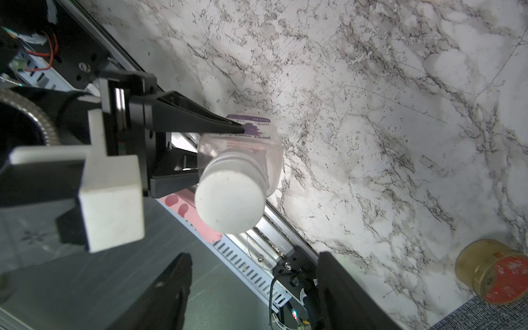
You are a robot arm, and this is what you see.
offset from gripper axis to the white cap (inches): left 0.7 / up 0.9
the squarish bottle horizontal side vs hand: left
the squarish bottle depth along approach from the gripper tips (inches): 1.2
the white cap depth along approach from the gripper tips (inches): 1.0
